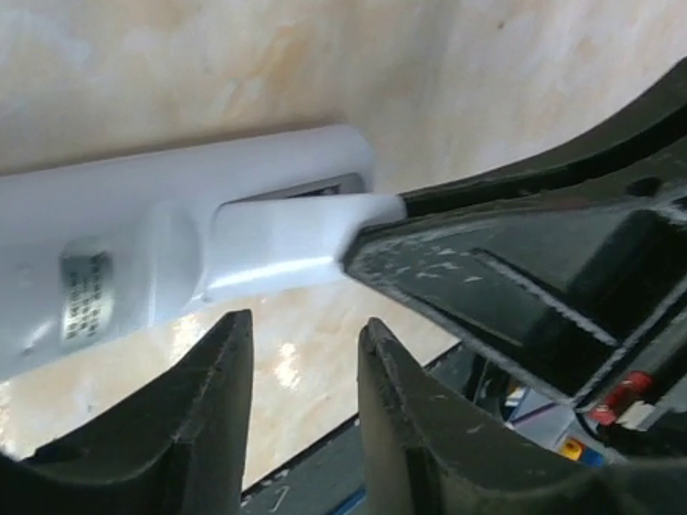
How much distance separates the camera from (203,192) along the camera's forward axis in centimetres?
15.5

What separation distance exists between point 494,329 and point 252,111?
0.095 metres

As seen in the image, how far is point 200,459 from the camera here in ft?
0.261

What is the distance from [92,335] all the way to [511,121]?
0.245m

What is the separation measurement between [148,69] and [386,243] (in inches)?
2.97

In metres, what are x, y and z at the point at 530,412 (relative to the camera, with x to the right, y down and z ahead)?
(0.156, 0.130, 0.565)

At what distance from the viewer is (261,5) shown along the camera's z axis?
16.8 centimetres

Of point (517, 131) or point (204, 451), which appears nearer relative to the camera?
point (204, 451)

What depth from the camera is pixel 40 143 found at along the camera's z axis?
135mm

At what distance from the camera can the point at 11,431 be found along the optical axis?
0.529 ft

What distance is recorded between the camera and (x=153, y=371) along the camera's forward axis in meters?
0.194

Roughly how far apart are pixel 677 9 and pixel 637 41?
6.9 centimetres

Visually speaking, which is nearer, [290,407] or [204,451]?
[204,451]

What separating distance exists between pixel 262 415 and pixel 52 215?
0.150 meters

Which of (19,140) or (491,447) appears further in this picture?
(19,140)

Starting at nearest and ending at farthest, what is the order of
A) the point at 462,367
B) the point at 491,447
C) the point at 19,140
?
the point at 491,447, the point at 19,140, the point at 462,367

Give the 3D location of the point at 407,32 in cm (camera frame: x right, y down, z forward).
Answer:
(2.1, -7.7, 22.5)

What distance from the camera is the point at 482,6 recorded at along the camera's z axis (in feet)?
0.845

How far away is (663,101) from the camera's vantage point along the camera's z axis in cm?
19.6

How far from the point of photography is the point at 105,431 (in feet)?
0.270

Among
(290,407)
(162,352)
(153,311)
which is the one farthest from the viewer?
(290,407)

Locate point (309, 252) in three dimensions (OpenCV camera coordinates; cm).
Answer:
(-0.9, -0.1, 17.9)
